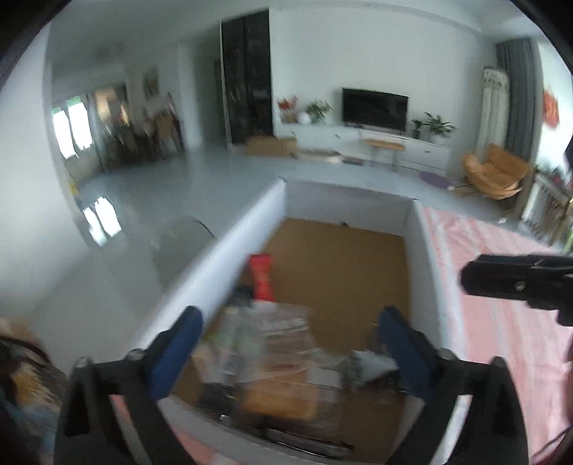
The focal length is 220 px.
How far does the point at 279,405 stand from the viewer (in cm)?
19.4

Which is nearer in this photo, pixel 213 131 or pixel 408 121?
pixel 408 121

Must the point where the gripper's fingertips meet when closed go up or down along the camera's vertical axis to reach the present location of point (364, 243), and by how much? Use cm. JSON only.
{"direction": "up", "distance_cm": 4.1}

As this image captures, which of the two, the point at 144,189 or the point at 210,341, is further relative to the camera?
the point at 144,189

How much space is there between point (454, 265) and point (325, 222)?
31.1 centimetres

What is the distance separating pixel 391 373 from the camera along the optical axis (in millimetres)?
223

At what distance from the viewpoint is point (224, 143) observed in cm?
352.1

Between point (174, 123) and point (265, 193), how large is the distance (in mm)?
4015

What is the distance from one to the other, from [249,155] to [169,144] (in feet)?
5.786

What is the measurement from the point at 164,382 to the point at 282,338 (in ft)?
0.713

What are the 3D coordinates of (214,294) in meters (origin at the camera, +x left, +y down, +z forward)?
(0.108, 0.070, 0.301)

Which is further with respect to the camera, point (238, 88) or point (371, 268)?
point (238, 88)

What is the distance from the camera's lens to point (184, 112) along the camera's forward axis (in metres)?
3.259

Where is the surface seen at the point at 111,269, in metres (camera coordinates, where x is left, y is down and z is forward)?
(1.322, 0.175, 1.246)

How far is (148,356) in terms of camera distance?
6.3 cm

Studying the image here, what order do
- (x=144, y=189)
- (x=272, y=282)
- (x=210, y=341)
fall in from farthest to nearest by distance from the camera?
(x=144, y=189) > (x=272, y=282) > (x=210, y=341)

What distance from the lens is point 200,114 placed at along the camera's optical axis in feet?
11.658

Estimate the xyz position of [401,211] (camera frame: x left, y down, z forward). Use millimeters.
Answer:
(-233, -71, 415)

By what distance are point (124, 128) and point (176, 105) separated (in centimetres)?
117.3

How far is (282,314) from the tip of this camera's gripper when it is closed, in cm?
17.8

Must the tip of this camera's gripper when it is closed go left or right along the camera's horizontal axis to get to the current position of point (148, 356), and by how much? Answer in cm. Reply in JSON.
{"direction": "left", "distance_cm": 5.3}

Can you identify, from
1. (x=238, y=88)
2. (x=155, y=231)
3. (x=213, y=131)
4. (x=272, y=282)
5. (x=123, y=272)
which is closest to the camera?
(x=272, y=282)

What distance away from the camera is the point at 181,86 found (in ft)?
9.499

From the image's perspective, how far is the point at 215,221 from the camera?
1616 mm

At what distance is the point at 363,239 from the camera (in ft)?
1.455

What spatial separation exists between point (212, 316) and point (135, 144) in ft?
14.526

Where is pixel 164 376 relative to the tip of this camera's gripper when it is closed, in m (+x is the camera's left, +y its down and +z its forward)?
(0.047, 0.015, -0.067)
